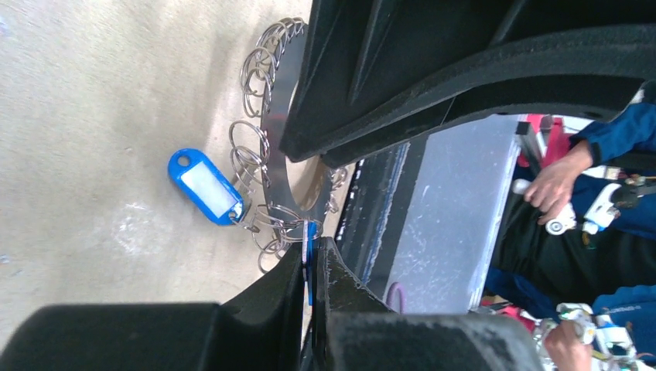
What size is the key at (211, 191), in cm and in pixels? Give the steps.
True size ≈ 5.2 cm
Edges: (174, 153), (238, 220)
Size in pixels = √((238 - 174)² + (220 - 153)²) = 93 px
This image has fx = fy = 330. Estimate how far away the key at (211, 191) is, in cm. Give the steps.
Distance = focal length × true size / size in pixels = 330 × 5.2 / 93 = 18.5 cm
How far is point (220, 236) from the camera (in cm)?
21.2
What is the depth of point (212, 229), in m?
0.206
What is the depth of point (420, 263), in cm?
44.9
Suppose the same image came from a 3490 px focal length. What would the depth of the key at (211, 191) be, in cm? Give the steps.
Distance = focal length × true size / size in pixels = 3490 × 5.2 / 93 = 195.1 cm
